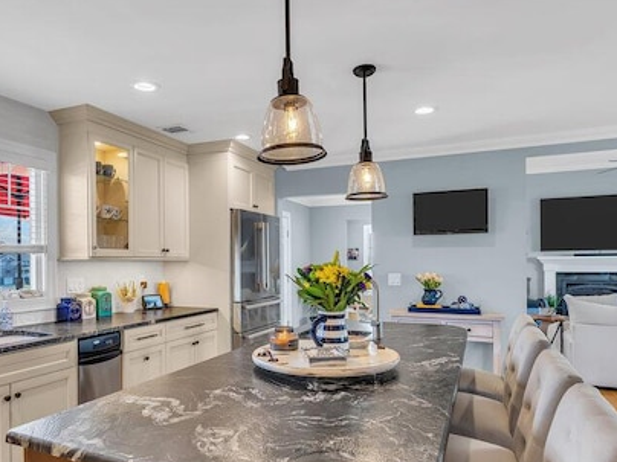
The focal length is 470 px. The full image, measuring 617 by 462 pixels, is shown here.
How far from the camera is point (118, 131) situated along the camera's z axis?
11.7 feet

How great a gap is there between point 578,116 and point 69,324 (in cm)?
418

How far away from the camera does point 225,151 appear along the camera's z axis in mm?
4355

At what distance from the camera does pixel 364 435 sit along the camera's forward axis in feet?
3.93

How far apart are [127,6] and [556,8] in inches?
75.1

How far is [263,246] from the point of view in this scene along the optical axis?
4.80 m

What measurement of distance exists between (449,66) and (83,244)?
8.68 feet

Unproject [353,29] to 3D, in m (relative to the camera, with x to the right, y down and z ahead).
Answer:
(0.20, -0.96, 2.41)

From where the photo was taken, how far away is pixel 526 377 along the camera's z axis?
2027mm

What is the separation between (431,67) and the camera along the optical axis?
116 inches

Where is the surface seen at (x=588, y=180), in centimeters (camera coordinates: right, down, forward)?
(439, -76, 823)

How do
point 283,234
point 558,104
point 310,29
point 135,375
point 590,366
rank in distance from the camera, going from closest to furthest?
point 310,29 → point 135,375 → point 558,104 → point 590,366 → point 283,234

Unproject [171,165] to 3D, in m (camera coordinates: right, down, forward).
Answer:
(-1.24, -0.59, 4.21)

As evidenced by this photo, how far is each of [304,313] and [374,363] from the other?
5.74 meters

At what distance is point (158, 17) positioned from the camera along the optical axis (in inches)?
86.0

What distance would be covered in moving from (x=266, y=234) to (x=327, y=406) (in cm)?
355

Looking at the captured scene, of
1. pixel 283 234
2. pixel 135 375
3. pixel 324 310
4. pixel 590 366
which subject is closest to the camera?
pixel 324 310

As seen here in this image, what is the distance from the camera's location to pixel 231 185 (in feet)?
14.4

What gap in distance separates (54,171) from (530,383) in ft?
10.5

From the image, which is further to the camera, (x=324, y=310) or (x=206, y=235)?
(x=206, y=235)

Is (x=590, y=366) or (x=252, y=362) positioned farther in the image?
(x=590, y=366)

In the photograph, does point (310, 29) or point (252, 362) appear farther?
point (310, 29)

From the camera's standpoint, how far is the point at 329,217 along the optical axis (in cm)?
870
